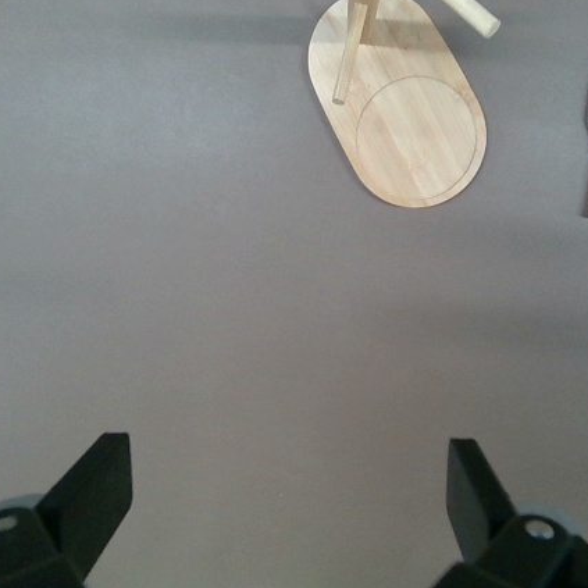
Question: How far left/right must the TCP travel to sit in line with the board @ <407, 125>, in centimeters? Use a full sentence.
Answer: Relative to the jaws, the side-to-side position of the board @ <407, 125> is 9.3 centimeters right.

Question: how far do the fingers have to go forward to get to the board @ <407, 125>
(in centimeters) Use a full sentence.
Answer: The fingertips would draw level with the board @ <407, 125> after a forward move of 38.4 centimeters.

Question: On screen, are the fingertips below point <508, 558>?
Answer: No.

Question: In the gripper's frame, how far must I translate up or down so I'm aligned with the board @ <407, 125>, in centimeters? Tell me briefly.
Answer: Shift 16.6 centimeters up.

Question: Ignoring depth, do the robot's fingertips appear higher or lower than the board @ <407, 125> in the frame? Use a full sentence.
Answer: In the frame, the robot's fingertips appear lower than the board @ <407, 125>.

